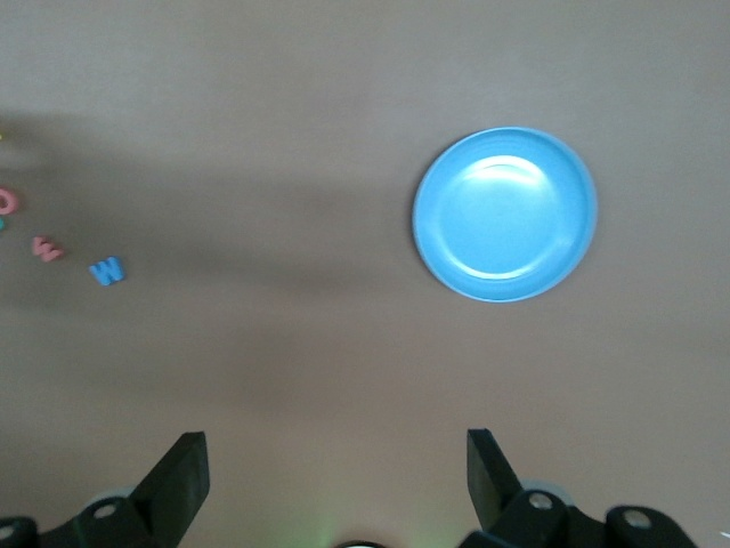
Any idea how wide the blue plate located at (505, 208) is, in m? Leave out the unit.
0.199
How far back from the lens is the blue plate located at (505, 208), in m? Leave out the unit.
0.506
